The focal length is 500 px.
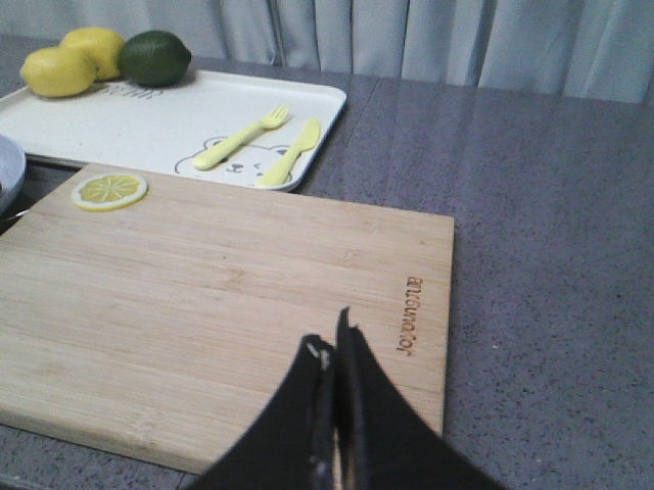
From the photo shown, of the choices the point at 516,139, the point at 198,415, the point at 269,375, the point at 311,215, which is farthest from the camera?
the point at 516,139

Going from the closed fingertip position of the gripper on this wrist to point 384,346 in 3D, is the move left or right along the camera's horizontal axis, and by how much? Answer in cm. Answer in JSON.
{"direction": "right", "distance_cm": 3.2}

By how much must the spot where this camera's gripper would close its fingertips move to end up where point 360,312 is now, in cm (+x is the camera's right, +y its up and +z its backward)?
(2.0, -1.8, -19.7)

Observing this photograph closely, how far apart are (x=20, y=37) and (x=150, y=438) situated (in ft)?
2.683

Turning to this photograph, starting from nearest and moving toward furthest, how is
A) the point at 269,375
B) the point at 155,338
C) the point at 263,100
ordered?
1. the point at 269,375
2. the point at 155,338
3. the point at 263,100

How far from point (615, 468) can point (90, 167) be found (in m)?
0.443

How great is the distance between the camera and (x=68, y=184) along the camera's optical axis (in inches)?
16.86

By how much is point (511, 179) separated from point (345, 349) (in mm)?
439

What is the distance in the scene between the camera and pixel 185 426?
0.813ft

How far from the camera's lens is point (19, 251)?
35.5cm

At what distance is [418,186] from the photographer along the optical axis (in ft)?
1.571

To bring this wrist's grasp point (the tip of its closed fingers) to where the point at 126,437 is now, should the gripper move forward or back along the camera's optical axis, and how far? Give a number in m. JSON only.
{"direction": "forward", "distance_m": 0.127}

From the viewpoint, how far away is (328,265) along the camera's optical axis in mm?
350

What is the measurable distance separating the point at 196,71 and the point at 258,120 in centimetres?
16.8

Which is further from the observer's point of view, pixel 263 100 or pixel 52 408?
pixel 263 100

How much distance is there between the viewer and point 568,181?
0.494 metres

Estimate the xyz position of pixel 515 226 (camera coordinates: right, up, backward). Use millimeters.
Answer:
(162, 6, -428)

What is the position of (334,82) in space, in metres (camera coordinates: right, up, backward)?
(0.016, 0.212, -0.707)

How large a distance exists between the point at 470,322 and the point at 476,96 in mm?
432

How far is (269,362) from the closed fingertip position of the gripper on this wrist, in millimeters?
171

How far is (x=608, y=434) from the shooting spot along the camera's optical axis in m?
0.268

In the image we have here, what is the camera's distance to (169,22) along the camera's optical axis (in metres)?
0.764

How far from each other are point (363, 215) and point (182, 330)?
0.170 metres

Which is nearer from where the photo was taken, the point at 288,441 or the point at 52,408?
the point at 288,441

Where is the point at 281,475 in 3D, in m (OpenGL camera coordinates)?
(-0.005, -0.031, -0.064)

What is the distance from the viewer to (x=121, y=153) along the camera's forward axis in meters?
0.505

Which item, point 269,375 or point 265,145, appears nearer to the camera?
point 269,375
